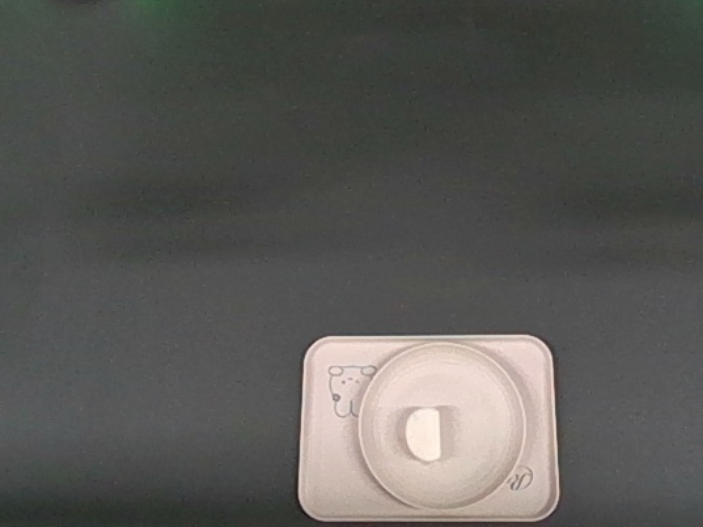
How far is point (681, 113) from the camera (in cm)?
115.5
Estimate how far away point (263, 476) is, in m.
1.016
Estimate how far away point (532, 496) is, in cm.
99.1
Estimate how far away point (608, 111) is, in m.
1.162
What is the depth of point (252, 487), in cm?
101.3
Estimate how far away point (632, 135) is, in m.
1.147
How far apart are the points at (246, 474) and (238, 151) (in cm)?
42.9
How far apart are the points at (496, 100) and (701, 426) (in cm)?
49.9
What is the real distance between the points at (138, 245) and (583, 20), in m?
0.691
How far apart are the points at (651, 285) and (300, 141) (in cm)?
50.1
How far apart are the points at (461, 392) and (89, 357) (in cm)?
46.7
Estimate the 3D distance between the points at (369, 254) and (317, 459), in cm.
26.5
